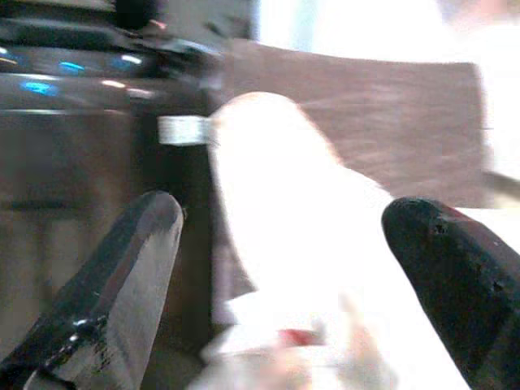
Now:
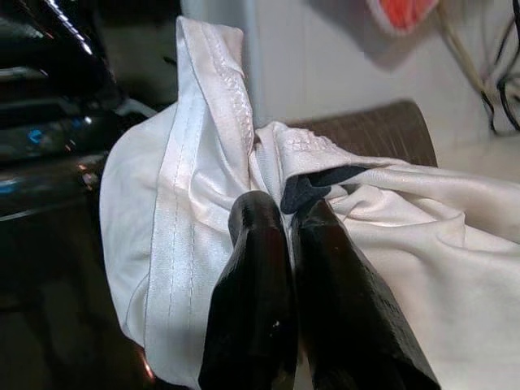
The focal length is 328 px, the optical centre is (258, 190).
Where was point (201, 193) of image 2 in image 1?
out of view
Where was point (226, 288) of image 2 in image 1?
on the gripper
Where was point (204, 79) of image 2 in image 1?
out of view
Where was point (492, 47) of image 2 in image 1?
out of view
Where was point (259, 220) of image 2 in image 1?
on the gripper
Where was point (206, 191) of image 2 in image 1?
out of view
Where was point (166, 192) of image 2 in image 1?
out of view
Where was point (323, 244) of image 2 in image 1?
on the gripper
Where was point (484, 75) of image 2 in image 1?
out of view
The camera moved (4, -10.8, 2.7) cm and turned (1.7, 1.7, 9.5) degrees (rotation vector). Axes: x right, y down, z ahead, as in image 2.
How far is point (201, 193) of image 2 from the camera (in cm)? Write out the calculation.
Match in image 1: out of view, so can't triangulate
Depth by eye: about 12.0 cm
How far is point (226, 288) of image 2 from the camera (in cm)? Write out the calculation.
Match in image 1: it moves with the camera, so can't triangulate
Depth by eye: about 6.5 cm
